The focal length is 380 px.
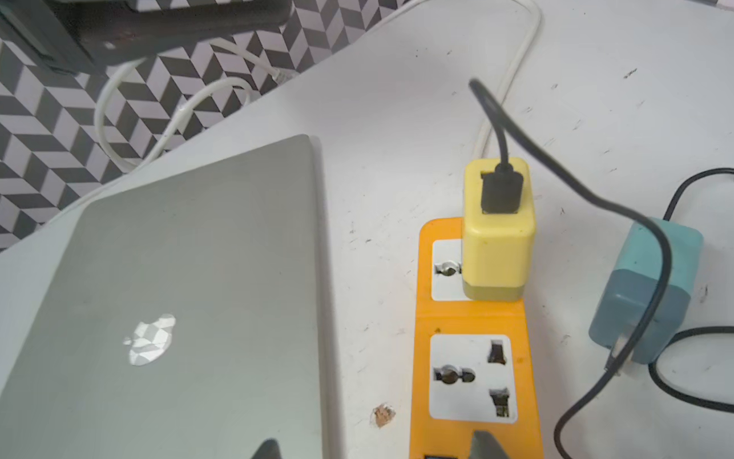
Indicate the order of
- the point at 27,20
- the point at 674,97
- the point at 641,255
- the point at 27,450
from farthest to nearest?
the point at 674,97
the point at 27,450
the point at 641,255
the point at 27,20

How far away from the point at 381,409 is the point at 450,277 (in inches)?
2.66

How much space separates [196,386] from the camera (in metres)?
0.21

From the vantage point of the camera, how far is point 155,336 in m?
0.23

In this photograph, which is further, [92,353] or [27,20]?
[92,353]

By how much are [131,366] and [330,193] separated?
0.547ft

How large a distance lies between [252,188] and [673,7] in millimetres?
393

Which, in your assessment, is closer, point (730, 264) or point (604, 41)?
point (730, 264)

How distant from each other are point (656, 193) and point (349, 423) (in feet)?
0.69

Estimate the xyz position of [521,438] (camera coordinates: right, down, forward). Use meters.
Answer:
(0.055, 0.070, 0.141)

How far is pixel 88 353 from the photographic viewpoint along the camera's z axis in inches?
9.28

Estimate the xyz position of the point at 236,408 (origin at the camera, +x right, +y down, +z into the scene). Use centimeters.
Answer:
(-6.8, 8.7, 19.3)

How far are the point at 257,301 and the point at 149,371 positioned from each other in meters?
0.07

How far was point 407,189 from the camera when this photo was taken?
0.893ft

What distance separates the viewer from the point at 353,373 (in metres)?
0.20

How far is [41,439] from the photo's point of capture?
0.21 m

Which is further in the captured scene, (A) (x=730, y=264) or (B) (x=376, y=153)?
(B) (x=376, y=153)

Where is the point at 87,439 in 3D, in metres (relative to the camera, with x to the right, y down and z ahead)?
(-0.155, 0.108, 0.201)

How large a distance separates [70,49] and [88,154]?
11.96 inches

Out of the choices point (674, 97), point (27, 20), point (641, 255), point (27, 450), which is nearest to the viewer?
point (27, 20)

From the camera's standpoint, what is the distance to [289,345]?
0.21m

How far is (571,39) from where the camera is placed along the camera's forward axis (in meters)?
0.35

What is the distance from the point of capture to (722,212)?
0.22 metres
